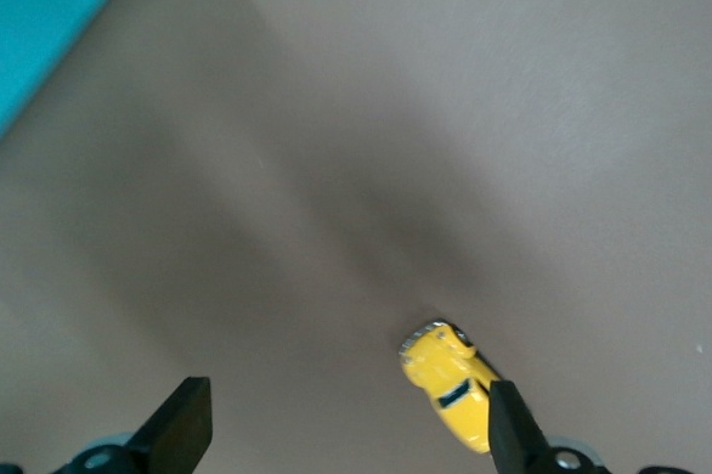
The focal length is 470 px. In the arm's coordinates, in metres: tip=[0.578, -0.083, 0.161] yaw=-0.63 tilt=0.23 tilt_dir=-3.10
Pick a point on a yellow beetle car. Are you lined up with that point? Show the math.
Yellow beetle car: pixel (441, 361)
Spot straight below the gripper: (410, 246)
Offset right in the picture ≈ 0.024 m
Offset up in the picture ≈ -0.073 m
Picture right, in the arm's axes = (cos(yaw), sin(yaw)) = (cos(-0.63), sin(-0.63)) = (0.808, -0.589)
Picture up, in the arm's axes = (-sin(yaw), cos(yaw)) = (0.589, 0.808)
Move = offset right × picture right + offset up × picture up = 0.024 × (0.808, -0.589) + (-0.073) × (0.589, 0.808) = (-0.024, -0.073) m
New position = tip + move = (0.578, -0.083) + (-0.024, -0.073) = (0.554, -0.156) m
Length of the move = √((-0.024)² + (-0.073)²) = 0.077 m
Lined up (within 0.02 m)? 0.077 ≥ 0.02, so no
